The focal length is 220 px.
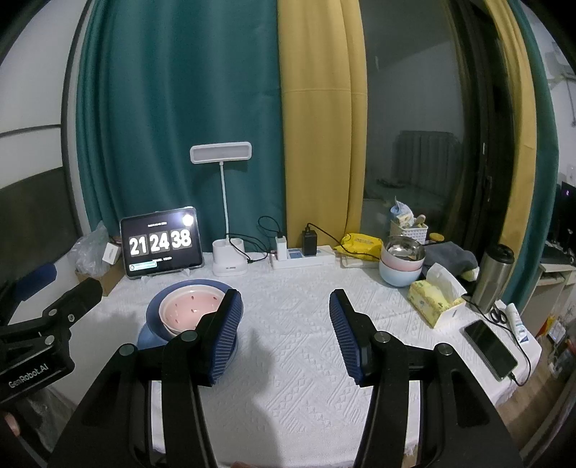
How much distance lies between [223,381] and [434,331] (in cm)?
41.9

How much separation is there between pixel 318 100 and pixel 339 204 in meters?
0.298

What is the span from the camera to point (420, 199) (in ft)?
3.827

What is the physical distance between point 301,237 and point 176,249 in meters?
0.377

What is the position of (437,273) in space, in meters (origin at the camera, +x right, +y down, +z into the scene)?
(0.335, 0.085, 0.401)

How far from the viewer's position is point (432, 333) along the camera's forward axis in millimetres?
350

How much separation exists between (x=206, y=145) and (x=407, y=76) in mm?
1132

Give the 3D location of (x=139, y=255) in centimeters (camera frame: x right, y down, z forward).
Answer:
(-41.9, 5.9, 54.1)

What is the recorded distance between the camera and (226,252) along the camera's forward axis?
0.614 meters

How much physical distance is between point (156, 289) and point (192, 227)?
0.691ft

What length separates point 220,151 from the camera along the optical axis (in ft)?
1.653

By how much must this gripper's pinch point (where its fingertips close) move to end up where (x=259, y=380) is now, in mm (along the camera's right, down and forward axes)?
(-44, 201, 175)

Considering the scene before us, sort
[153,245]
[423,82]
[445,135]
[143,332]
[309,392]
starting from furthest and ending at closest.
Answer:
[445,135] > [423,82] > [153,245] > [143,332] > [309,392]

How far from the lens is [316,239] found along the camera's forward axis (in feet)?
2.040

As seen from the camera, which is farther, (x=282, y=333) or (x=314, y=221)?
(x=314, y=221)

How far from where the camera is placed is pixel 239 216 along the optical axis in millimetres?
648

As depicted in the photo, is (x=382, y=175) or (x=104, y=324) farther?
(x=382, y=175)

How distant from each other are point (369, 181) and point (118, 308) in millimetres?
1034

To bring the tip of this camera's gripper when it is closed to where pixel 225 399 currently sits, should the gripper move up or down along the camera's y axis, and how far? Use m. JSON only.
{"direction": "down", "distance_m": 0.218}

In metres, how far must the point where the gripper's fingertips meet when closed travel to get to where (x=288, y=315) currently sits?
0.352

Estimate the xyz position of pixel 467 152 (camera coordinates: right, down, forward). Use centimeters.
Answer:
(104.8, -47.4, 89.1)

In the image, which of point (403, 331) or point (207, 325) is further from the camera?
point (403, 331)

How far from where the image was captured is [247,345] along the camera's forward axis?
376mm

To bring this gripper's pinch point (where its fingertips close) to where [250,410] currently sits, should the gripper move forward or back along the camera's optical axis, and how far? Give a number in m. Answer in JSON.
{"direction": "forward", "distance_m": 0.122}

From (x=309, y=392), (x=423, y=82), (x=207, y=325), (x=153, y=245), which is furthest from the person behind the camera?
(x=423, y=82)

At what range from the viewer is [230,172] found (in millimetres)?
579

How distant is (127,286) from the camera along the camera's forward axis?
50.5 cm
